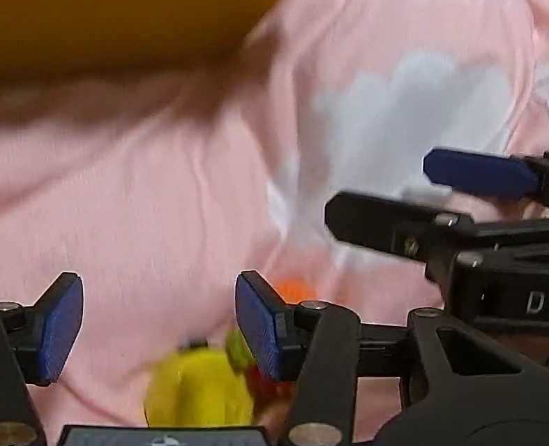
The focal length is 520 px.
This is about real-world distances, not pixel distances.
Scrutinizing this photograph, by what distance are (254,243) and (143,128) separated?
0.08m

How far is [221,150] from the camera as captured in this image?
0.27 metres

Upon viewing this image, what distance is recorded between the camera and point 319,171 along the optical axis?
10.40 inches

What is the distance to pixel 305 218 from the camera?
0.871 feet

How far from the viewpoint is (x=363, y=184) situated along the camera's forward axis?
0.27 metres

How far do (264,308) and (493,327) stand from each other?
61 mm

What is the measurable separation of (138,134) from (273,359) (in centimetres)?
16.9

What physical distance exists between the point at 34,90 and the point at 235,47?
12.0 centimetres

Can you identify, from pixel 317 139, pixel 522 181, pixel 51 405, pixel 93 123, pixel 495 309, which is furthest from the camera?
pixel 317 139

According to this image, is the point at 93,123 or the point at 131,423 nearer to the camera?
the point at 131,423

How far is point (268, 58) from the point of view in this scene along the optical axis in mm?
278

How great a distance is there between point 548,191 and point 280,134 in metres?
0.14

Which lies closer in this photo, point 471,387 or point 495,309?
point 471,387

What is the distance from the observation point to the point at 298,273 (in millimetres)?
266

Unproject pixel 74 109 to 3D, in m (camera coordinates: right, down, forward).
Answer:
(-0.095, -0.054, 0.232)

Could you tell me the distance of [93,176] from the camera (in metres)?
0.22

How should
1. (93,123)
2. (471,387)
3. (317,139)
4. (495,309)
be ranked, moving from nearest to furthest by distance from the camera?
(471,387) < (495,309) < (93,123) < (317,139)

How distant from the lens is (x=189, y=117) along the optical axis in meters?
0.27

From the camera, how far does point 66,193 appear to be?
21.2 cm

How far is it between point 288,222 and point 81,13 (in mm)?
146

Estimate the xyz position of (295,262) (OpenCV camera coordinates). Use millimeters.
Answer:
(11, 20, 266)

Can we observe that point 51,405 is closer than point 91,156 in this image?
Yes

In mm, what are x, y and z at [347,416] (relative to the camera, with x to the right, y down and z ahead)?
(11, 28, 72)
